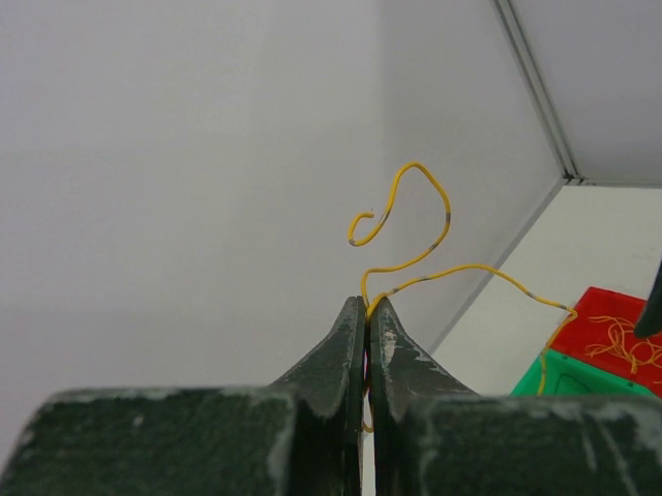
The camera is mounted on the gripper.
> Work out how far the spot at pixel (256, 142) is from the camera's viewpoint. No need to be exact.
65 cm
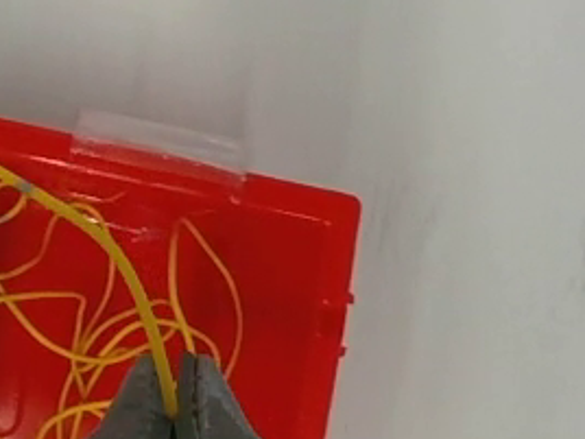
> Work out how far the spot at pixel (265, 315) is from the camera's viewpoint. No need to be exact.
27 cm
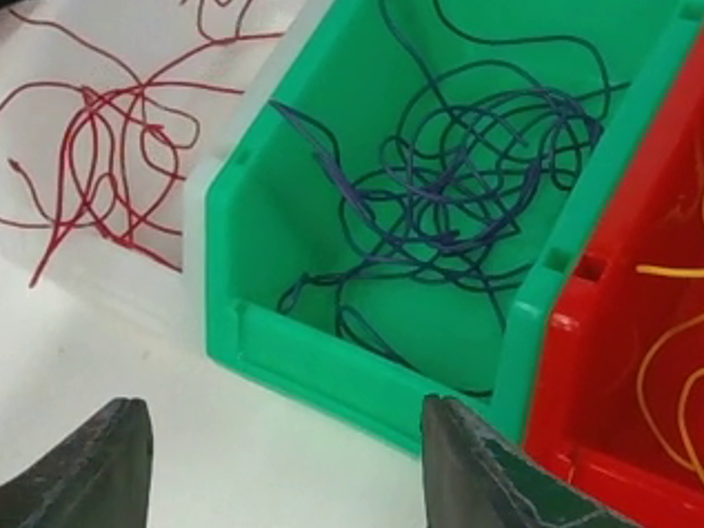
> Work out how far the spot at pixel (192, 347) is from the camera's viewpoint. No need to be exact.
38 cm
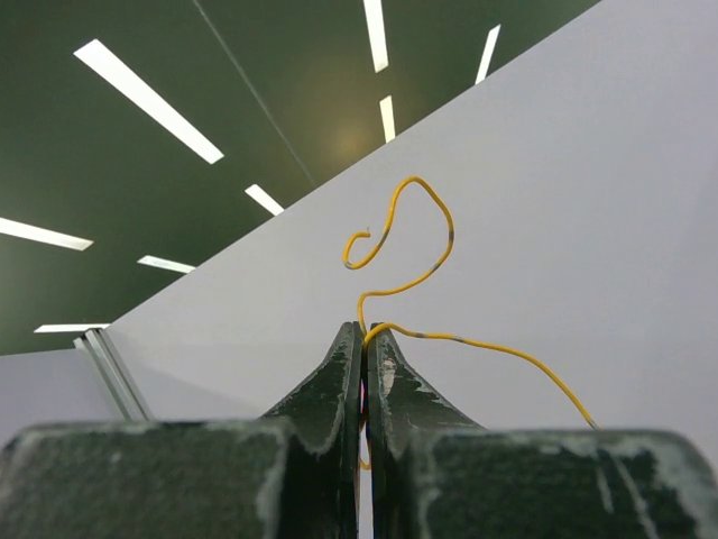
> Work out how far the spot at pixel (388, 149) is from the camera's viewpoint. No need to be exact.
69 cm
